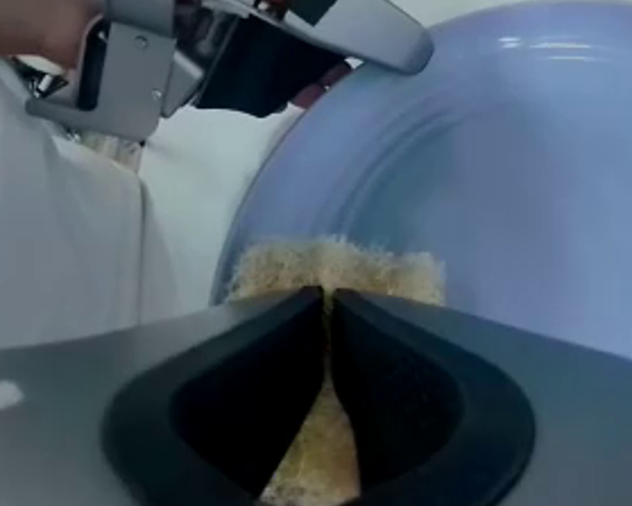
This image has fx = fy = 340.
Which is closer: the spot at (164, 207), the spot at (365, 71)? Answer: The spot at (365, 71).
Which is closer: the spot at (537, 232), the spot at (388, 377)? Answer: The spot at (388, 377).
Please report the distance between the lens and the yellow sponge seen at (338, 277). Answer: 5.1 in.
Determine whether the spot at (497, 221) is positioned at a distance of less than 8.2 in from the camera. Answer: Yes.
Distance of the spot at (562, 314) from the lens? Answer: 4.5 in.
